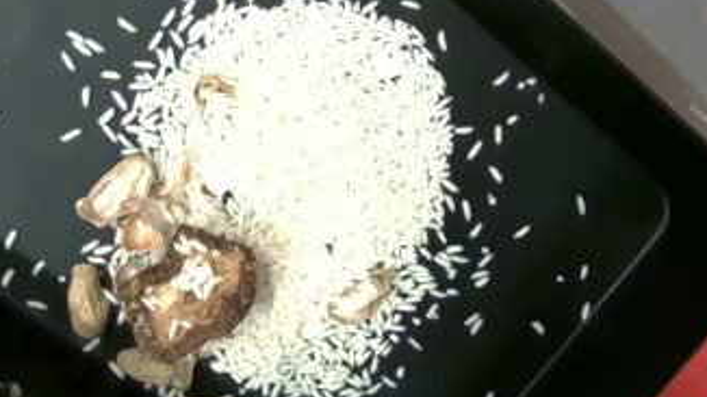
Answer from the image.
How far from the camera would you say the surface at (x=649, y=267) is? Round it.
24 cm, roughly.
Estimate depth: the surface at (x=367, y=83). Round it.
Somewhere near 22 cm.
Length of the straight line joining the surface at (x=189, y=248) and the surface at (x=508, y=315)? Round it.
Approximately 11 cm.
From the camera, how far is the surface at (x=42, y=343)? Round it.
Maybe 23 cm.
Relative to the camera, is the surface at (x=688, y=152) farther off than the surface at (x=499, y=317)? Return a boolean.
false
